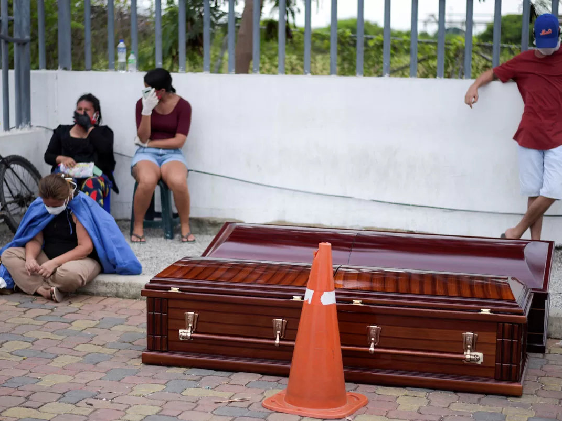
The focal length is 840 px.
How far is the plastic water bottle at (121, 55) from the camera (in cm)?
846.9
